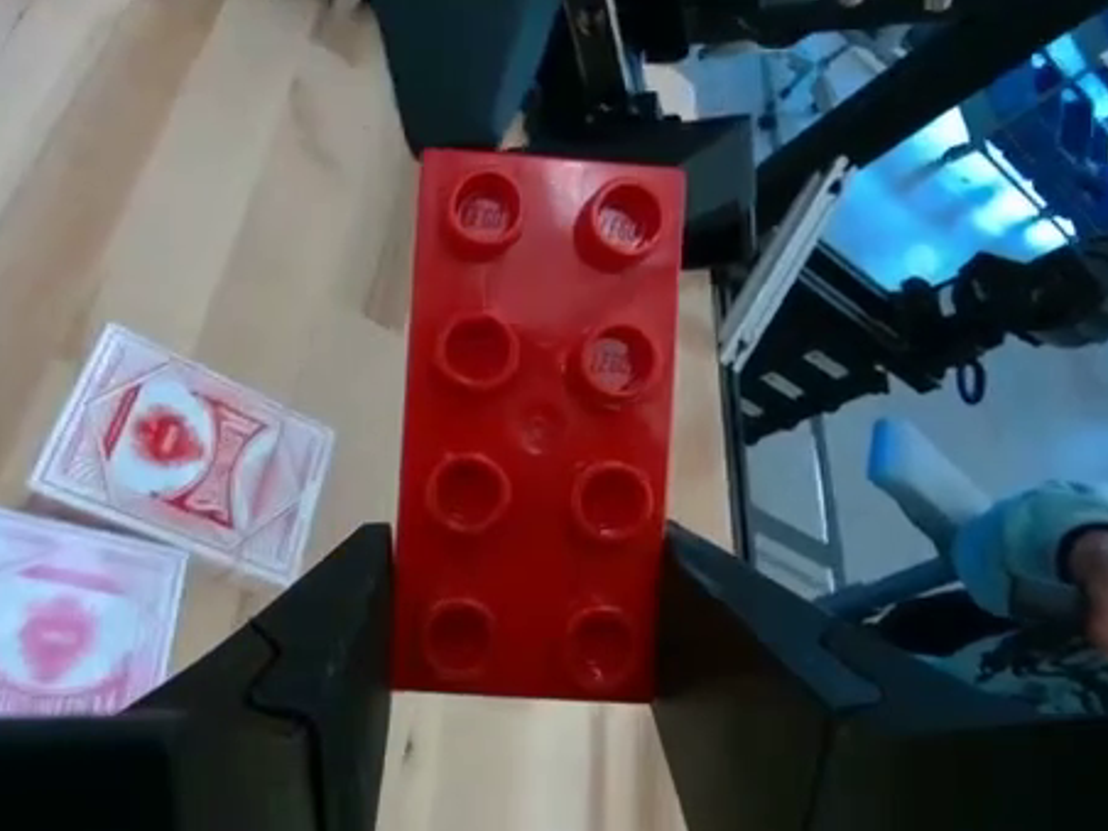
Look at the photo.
Does the red block stretch wider than 2 centimetres?

yes

How big is the red block along its longest side, in cm?

roughly 6.3 centimetres

Report the depth value at the red block. Measure in cm.

roughly 9.4 centimetres

